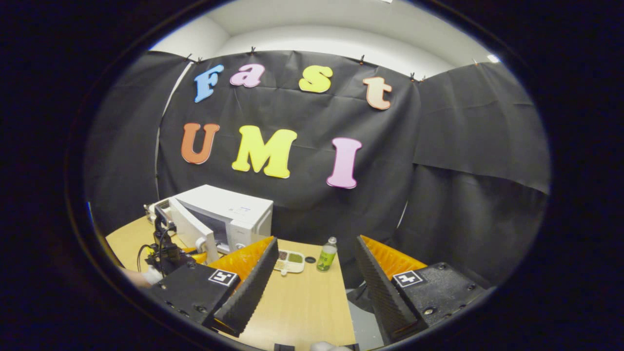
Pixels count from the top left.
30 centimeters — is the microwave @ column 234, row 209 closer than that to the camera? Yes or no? no
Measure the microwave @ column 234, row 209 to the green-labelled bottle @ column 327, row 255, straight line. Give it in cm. 42
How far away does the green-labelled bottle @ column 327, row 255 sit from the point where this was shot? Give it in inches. 21
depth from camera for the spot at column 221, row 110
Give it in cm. 78
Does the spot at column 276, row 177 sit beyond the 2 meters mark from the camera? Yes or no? no
